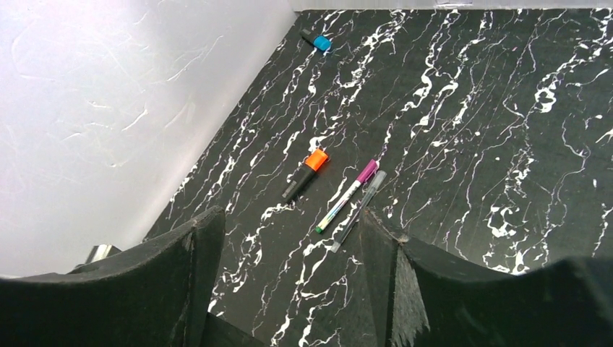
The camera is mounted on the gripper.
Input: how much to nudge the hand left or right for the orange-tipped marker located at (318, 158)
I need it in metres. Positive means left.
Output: -0.031
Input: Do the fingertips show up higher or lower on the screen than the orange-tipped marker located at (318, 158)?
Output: Lower.
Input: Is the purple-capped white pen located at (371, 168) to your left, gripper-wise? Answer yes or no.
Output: No.
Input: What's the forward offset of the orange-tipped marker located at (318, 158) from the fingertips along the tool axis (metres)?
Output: 0.280
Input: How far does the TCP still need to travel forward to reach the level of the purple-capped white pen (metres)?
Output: 0.238
